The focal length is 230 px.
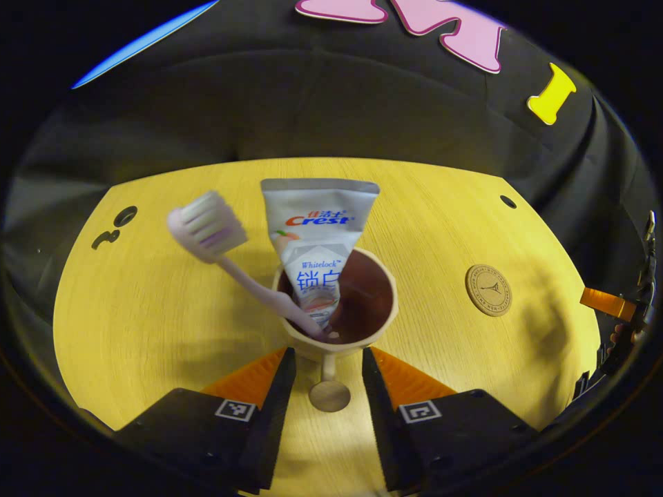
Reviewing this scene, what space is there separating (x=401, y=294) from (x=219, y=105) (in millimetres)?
389

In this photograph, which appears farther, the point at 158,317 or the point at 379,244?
the point at 379,244

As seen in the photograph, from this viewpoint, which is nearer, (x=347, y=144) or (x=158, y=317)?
(x=158, y=317)

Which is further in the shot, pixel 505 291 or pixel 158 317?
pixel 505 291

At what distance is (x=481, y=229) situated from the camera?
33.9cm

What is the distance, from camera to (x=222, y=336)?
177 mm

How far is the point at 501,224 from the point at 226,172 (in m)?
0.55

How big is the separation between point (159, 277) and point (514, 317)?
47.8 centimetres

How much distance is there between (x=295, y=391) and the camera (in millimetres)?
155

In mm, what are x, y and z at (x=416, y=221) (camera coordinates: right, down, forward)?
(131, -47, 319)

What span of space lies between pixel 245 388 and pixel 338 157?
42.6cm

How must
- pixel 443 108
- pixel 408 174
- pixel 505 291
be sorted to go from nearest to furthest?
pixel 505 291, pixel 443 108, pixel 408 174

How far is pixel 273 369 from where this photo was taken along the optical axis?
108mm

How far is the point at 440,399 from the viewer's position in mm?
64

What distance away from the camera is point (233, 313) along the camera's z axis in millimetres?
195

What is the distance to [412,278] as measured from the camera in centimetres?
25.2

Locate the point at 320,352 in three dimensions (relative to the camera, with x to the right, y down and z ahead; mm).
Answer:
(-7, 68, 115)

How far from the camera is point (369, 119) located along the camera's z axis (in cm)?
31.4

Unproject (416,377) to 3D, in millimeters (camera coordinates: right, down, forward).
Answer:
(47, 80, 95)

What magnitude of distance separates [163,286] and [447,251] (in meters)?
0.37

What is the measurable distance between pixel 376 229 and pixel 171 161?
38.6 cm

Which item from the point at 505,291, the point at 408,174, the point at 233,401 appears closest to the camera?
the point at 233,401

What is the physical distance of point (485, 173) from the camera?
1.597 feet
